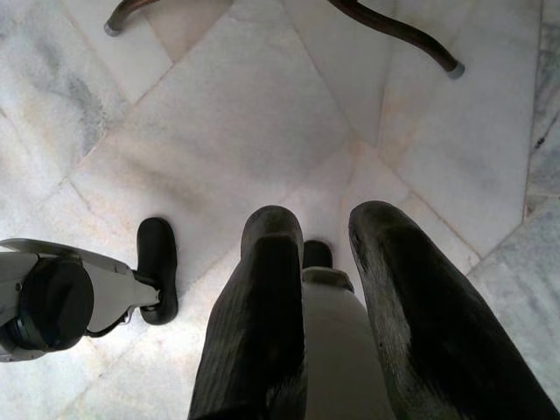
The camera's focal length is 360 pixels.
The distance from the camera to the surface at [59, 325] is 0.321 m.
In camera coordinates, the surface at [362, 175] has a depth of 0.623 m.
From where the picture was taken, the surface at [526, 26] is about 0.603 m away.
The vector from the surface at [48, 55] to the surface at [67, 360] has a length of 0.588 m.
